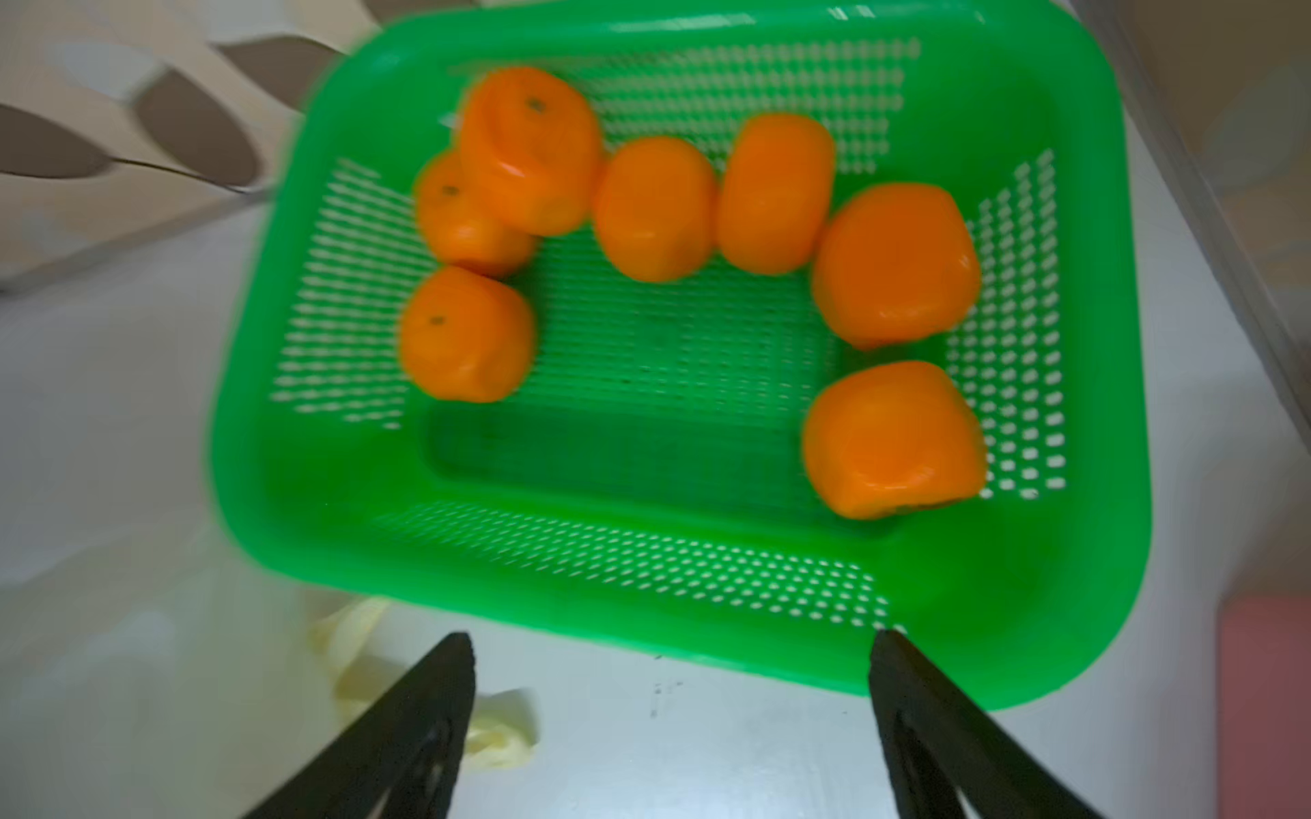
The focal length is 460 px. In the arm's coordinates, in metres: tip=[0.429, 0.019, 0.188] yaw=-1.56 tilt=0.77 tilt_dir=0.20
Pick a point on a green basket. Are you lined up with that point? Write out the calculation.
Green basket: pixel (673, 553)
Where the gripper would land if lowered vertically: (704, 614)
Error right in the image ≈ -0.021 m
Error up in the image ≈ 0.018 m
Image right, in the arm's axes = (cos(yaw), sin(yaw)) = (cos(-1.56), sin(-1.56)) = (0.011, -1.000)
Image up, in the arm's axes = (-sin(yaw), cos(yaw)) = (1.000, 0.011)
Move = error right * image right + error up * image up = -0.021 * (0.011, -1.000) + 0.018 * (1.000, 0.011) = (0.018, 0.021) m
New position = tip + move = (0.429, 0.019) + (0.018, 0.021) = (0.447, 0.040) m
Distance to move = sqrt(0.018^2 + 0.021^2) = 0.028 m
Lined up (within 0.02 m)? 0.028 >= 0.02, so no
